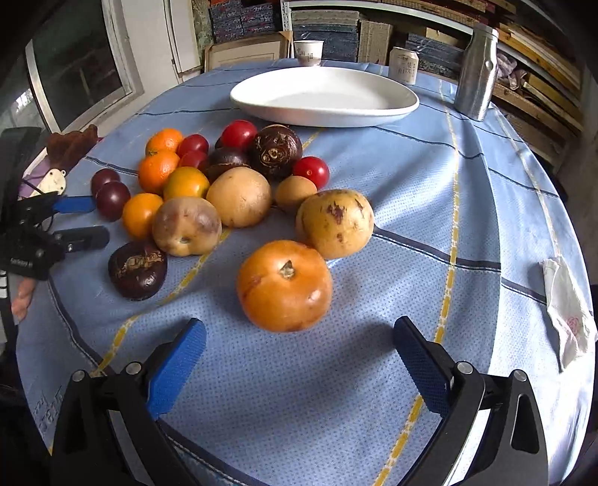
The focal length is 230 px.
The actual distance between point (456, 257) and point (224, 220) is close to 0.156 metres.
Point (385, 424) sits 0.081 metres from the camera.
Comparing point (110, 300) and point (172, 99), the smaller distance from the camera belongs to point (110, 300).
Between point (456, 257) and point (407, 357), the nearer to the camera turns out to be point (407, 357).
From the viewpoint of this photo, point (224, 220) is 0.143 metres away.
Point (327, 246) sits 0.112 metres from the camera.
